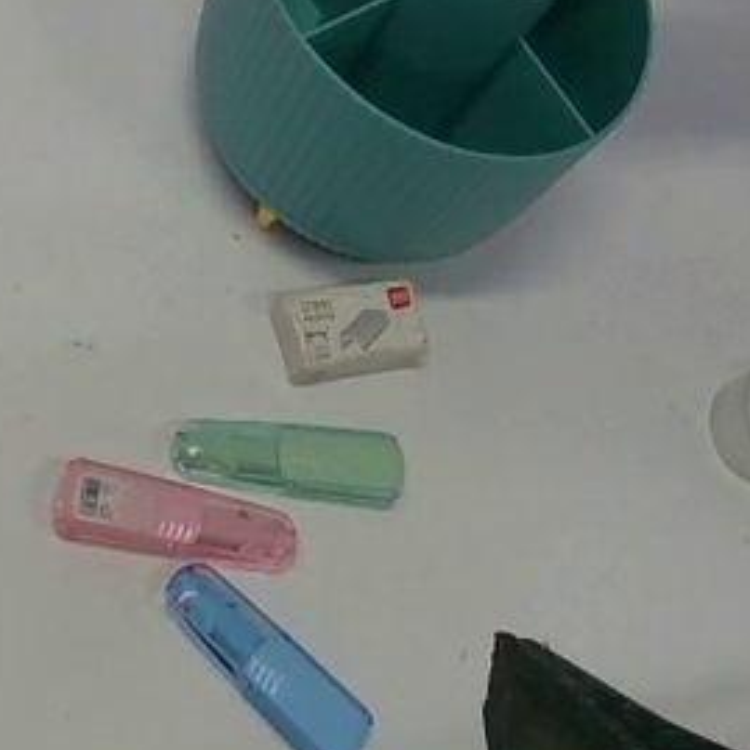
Q1. Can the hand, opened 1.4cm, get around the labelled white eraser?
A1. No.

Q2. Can the hand, opened 1cm, get around the green capsule?
A2. No.

Q3. Guess how far the teal organiser is from the lens. A rough figure will do.
A3. 36cm.

Q4. Find the distance between the green capsule and the camera. A rough figure will do.
A4. 39cm.

Q5. Longest side of the green capsule — how long? A rough figure will do.
A5. 8cm.

